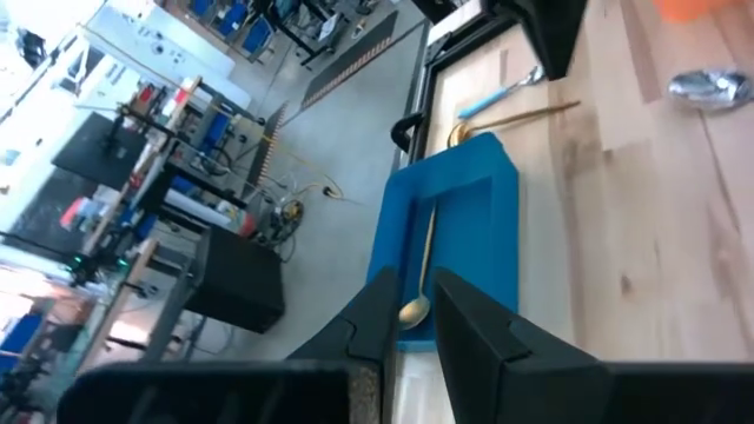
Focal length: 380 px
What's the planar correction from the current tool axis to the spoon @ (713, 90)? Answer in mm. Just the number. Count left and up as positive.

-292, 45

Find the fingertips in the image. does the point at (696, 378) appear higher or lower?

lower

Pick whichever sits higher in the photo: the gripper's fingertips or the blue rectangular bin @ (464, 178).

the blue rectangular bin @ (464, 178)

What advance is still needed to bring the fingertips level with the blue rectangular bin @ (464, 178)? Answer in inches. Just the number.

16.7

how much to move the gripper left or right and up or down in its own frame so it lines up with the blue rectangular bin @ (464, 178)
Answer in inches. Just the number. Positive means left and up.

-4.2, -3.1

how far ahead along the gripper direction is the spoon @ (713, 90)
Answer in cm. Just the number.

26.7

